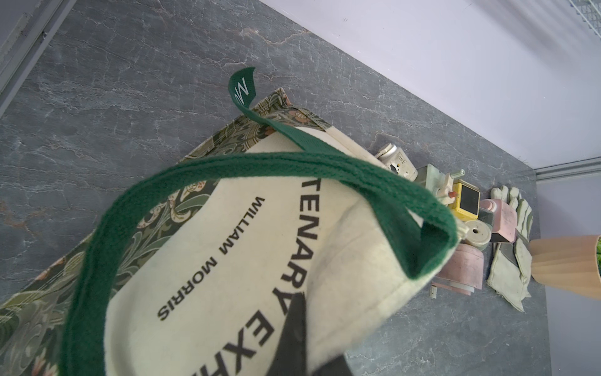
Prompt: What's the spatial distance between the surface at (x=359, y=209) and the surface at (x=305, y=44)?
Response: ~39.7 centimetres.

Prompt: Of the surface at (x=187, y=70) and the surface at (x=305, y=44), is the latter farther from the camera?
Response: Yes.

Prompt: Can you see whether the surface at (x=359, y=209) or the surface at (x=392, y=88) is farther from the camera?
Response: The surface at (x=392, y=88).

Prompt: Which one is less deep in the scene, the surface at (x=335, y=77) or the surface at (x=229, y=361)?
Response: The surface at (x=229, y=361).

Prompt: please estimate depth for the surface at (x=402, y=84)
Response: ~47.8 centimetres.

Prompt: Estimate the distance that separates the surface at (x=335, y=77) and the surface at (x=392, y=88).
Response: ~14.7 centimetres.

